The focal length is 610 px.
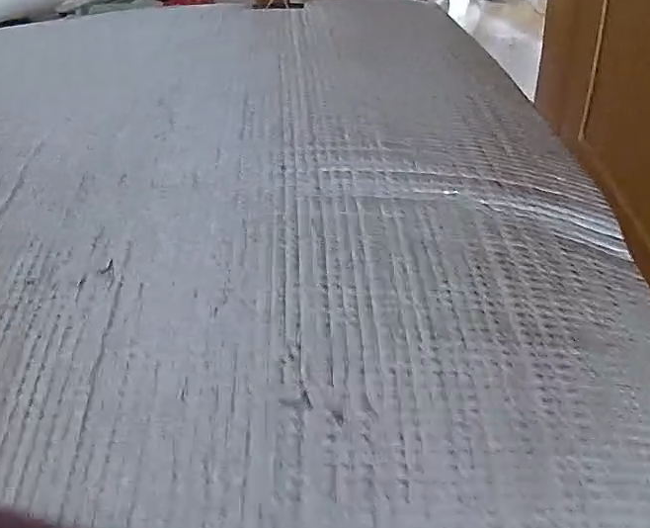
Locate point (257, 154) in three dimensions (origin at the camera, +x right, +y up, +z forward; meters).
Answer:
(-0.033, 0.057, 0.310)

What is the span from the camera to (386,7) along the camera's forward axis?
566 millimetres

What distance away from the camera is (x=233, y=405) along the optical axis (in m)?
0.184

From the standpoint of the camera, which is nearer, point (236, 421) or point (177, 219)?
point (236, 421)

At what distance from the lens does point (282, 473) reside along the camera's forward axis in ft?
0.544

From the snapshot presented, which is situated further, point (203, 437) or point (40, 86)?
point (40, 86)

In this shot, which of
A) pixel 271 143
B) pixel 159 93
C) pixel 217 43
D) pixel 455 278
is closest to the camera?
pixel 455 278

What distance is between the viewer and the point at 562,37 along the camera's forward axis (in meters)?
1.566

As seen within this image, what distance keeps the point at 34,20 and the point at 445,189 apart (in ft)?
4.504

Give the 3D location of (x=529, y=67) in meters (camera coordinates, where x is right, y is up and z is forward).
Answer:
(0.676, 0.647, 1.815)

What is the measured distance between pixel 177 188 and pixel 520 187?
0.171m

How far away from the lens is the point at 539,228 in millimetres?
273

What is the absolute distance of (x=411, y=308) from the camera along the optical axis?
0.225 meters

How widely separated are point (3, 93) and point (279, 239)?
0.294 m

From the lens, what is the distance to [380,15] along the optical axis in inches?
21.23

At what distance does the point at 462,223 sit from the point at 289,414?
0.430 ft

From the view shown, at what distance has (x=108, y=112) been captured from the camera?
0.358 metres

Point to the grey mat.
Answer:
(185,307)
